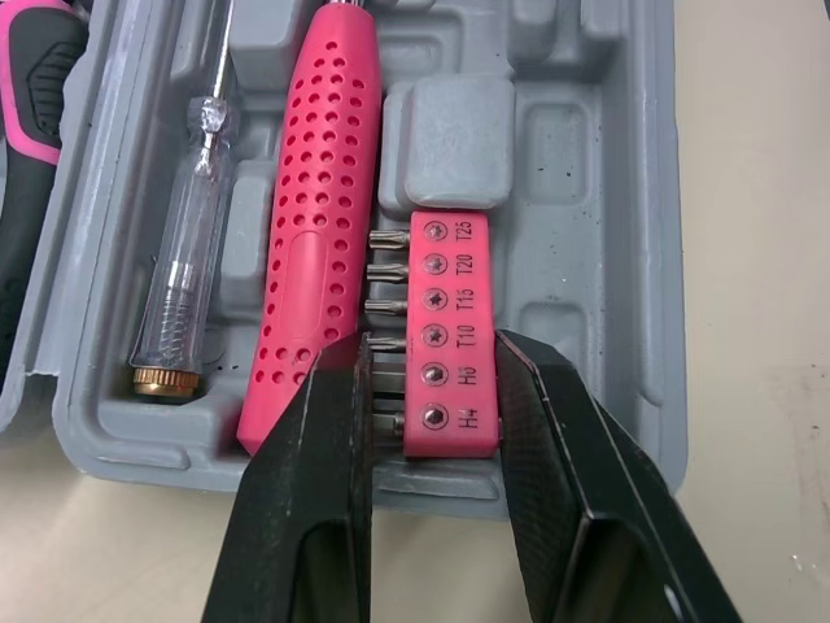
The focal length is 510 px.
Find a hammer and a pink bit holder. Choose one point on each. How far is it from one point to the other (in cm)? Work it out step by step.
Hammer: pixel (319, 221), depth ≈ 10.5 cm
Pink bit holder: pixel (446, 325), depth ≈ 9.6 cm
Gap in the image plane ≈ 3.3 cm
Depth gap = 10.5 - 9.6 = 0.9 cm
Distance = √(gap in the image plane² + depth gap²) = √(3.3² + 0.9²) = 3.4 cm
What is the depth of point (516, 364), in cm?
8.3
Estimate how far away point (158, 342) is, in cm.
10.5
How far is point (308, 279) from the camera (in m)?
0.101
